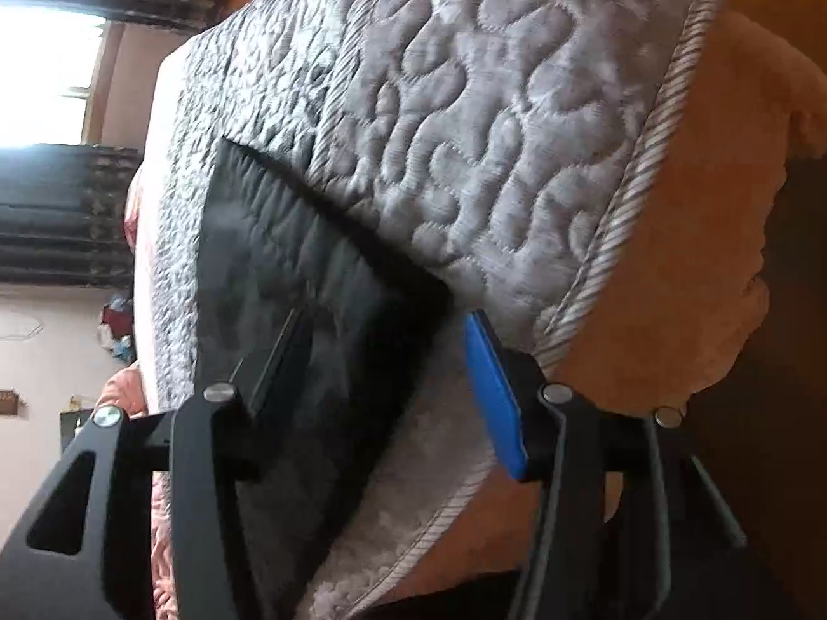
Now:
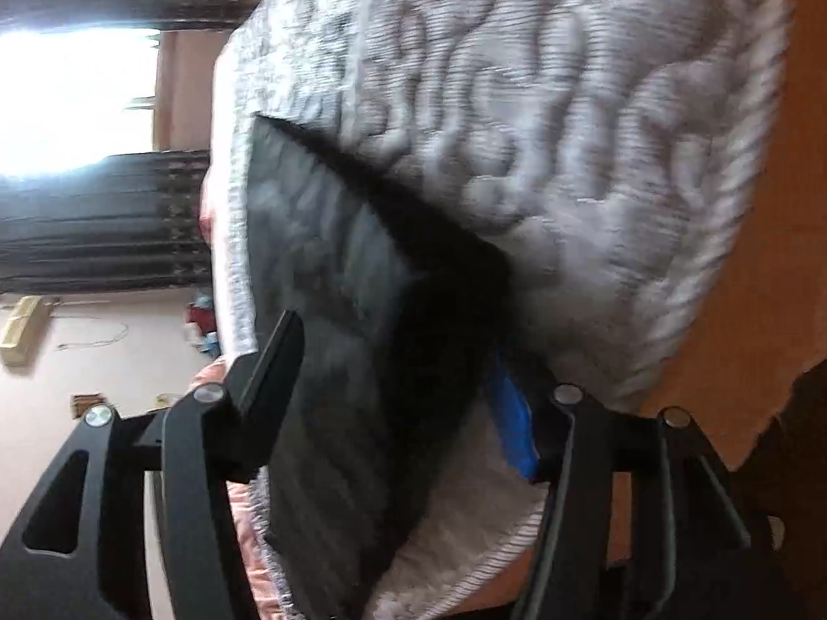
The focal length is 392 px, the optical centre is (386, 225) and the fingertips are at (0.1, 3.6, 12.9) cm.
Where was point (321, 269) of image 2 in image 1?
[298, 286]
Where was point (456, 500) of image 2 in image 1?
[392, 487]
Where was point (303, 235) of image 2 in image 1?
[277, 257]
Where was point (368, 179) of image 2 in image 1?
[337, 215]
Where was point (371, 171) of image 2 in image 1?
[337, 208]
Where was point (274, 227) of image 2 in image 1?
[242, 245]
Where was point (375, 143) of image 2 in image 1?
[340, 184]
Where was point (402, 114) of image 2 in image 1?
[367, 164]
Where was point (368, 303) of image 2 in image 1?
[347, 320]
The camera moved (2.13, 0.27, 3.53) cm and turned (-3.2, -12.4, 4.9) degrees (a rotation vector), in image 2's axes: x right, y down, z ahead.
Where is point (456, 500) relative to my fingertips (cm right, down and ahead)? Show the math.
Same point in image 1: (392, 487)
Lens distortion: too large to triangulate
Estimated depth ≈ 13.7 cm
Right of the camera ≈ 3.0 cm
Down from the camera ≈ 11.9 cm
From the fingertips = (right, down, depth) - fingertips = (3.0, 11.9, 13.7) - (0.1, 3.6, 12.9) = (2.9, 8.3, 0.8) cm
Between the fingers? no
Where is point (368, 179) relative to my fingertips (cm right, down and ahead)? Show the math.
Same point in image 1: (337, 215)
Lens distortion: small
Without the rotation = (337, 215) rotated by (3.2, 12.4, -4.9) degrees = (420, 194)
Shift in x = 420 - 368 = 52 px
Pixels from centre = 420 - 386 = 34 px
Depth = (focal length × move right - pixels from centre × move ahead) / shift = (392 × 2.13 - 34 × 3.53) / 52 = (834.96 - 120.02) / 52 = 714.94 / 52 = 13.7 cm
Right of the camera = (x - centre x) × depth / focal length = (368 - 386) × 13.7 / 392 = -0.6 cm
Down from the camera = (y - centre y) × depth / focal length = (179 - 225) × 13.7 / 392 = -1.6 cm
From the fingertips = (right, down, depth) - fingertips = (-0.6, -1.6, 13.7) - (0.1, 3.6, 12.9) = (-0.7, -5.2, 0.8) cm
Between the fingers? no
